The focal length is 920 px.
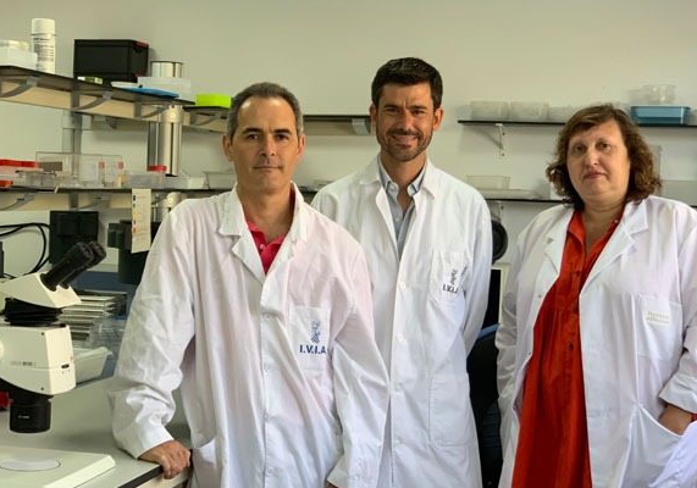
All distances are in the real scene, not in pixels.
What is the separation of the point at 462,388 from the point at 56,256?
2065 mm

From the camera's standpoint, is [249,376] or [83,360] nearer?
[249,376]

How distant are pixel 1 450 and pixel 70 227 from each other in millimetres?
2031

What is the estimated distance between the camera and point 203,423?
183 cm

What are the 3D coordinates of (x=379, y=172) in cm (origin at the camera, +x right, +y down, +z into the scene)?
(8, -18, 234)

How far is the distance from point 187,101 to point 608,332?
6.52 ft

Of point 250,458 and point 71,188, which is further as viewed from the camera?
point 71,188

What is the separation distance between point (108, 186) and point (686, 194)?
2.29m

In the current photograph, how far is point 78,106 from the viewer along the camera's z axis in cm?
304

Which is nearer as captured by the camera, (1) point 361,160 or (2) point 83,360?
(2) point 83,360

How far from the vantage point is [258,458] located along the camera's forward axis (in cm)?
181

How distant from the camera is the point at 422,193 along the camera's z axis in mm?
2316

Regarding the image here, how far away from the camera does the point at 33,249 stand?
4.52 m

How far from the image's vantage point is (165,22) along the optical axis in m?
4.41

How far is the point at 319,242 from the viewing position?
1.95 m

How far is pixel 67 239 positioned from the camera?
3.62 metres

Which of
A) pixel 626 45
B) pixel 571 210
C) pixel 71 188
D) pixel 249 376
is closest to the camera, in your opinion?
pixel 249 376

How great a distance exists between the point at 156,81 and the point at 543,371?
2.07 metres

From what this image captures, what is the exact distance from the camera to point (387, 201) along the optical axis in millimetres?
2314

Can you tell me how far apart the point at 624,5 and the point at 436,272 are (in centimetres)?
224

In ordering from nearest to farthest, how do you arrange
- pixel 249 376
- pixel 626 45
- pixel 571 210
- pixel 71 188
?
pixel 249 376 < pixel 571 210 < pixel 71 188 < pixel 626 45

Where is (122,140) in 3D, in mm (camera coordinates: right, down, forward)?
(-1101, -503, 4466)

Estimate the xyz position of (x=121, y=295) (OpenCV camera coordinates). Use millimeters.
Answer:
(-699, 160, 2816)
